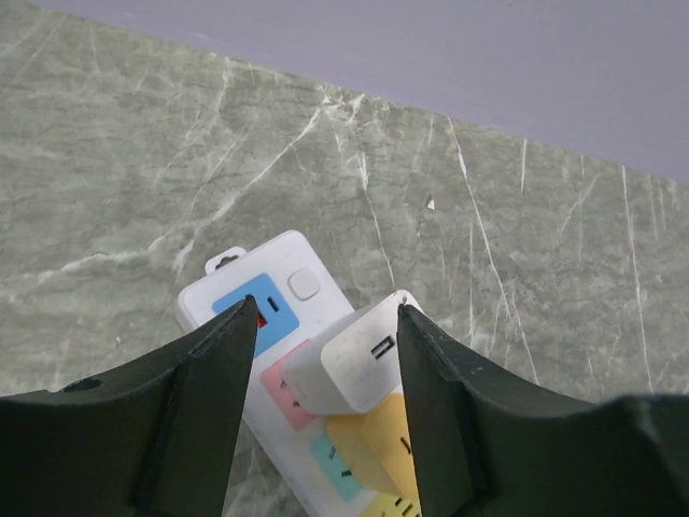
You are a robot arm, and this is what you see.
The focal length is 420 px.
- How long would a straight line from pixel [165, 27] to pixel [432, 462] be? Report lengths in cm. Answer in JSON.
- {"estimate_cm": 30.4}
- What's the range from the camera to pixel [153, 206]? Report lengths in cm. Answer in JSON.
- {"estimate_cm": 24.2}
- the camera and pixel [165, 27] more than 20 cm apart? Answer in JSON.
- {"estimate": true}
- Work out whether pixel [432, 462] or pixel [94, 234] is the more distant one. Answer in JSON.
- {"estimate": "pixel [94, 234]"}
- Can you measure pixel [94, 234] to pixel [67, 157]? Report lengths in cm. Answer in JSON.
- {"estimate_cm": 4.8}
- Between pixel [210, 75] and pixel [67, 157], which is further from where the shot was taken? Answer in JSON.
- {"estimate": "pixel [210, 75]"}
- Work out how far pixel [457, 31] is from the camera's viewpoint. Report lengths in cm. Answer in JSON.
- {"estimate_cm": 29.4}
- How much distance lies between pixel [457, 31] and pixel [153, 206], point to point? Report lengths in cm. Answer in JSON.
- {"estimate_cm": 23.5}
